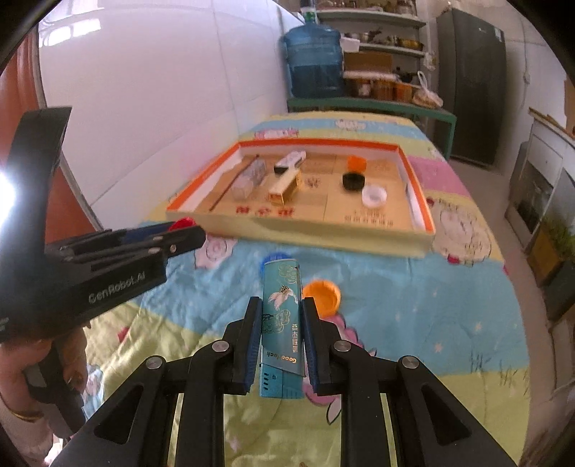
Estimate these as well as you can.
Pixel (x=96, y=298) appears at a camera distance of 2.6 inches.
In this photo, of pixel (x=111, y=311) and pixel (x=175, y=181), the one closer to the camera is pixel (x=111, y=311).
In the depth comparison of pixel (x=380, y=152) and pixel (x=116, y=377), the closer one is pixel (x=116, y=377).
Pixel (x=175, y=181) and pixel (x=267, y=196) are 8.0 inches apart.
